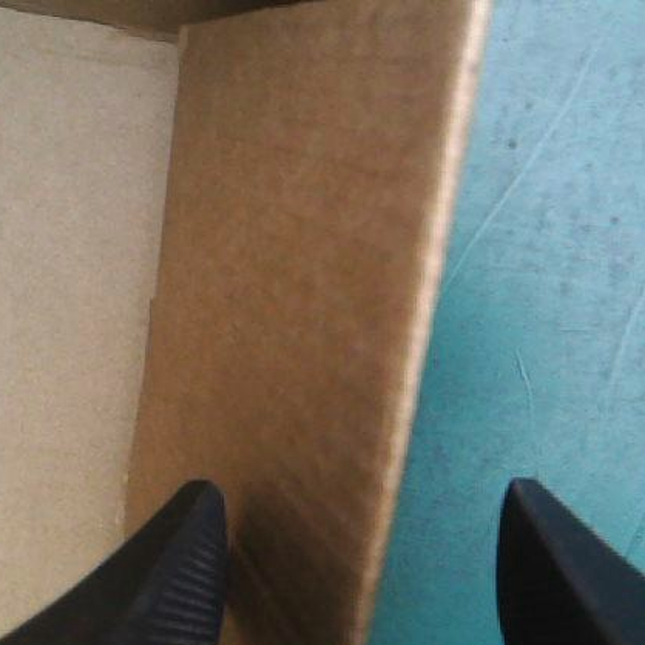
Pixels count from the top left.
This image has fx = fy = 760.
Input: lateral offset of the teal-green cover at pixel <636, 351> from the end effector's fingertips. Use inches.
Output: Right 2.8 in
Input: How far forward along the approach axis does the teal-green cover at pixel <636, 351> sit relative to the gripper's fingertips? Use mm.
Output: 76 mm
